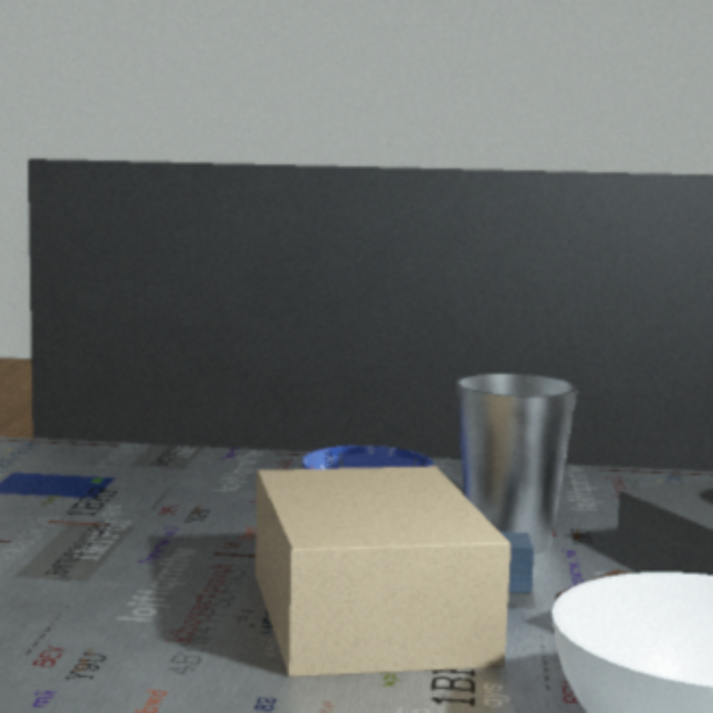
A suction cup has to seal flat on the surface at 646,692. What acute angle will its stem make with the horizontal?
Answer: 8°
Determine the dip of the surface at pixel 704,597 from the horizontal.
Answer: 81°
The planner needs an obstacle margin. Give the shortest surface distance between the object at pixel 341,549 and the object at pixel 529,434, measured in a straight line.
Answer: 4.7 cm
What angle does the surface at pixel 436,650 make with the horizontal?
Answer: 90°
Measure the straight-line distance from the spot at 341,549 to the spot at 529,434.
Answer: 22.9 cm
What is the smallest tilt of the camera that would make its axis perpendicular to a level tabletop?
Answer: 80°
